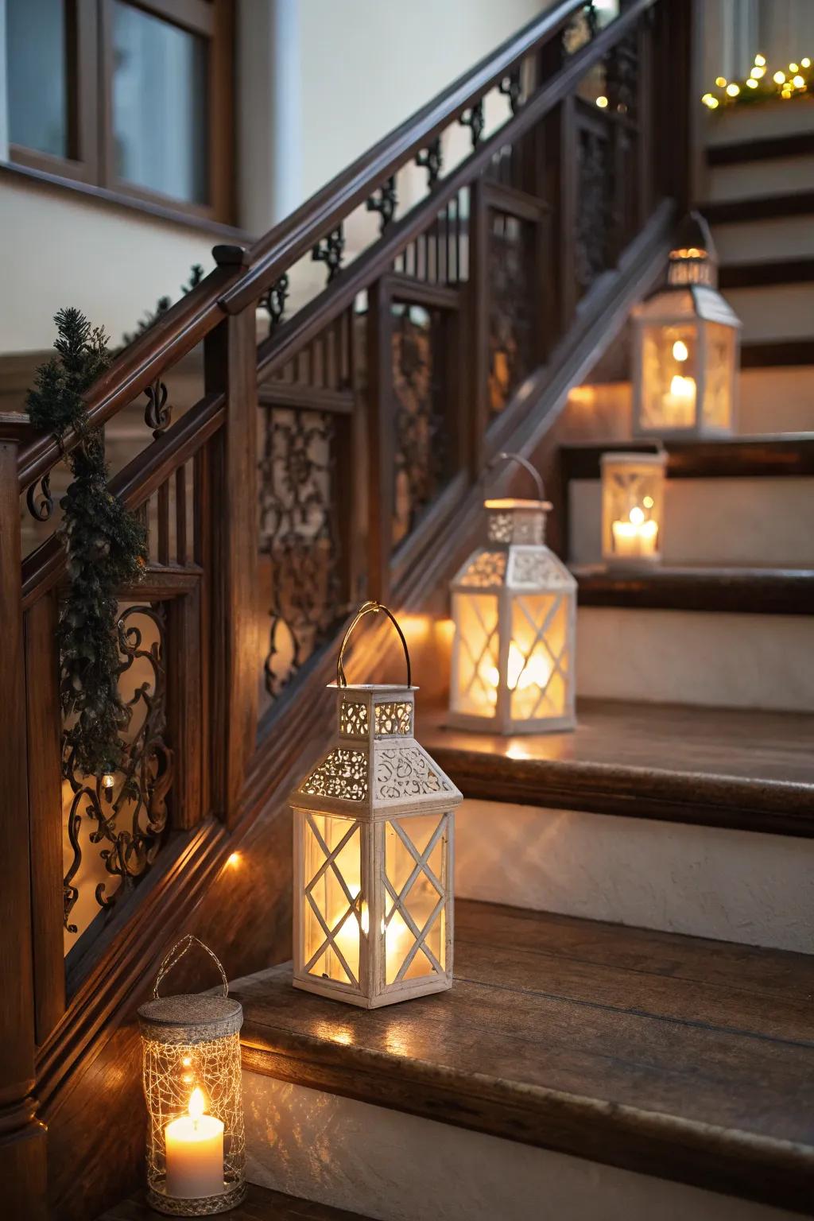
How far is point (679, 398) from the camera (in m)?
2.781
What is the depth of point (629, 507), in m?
2.562
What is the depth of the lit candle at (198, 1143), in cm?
147.2
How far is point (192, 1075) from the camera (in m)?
1.491
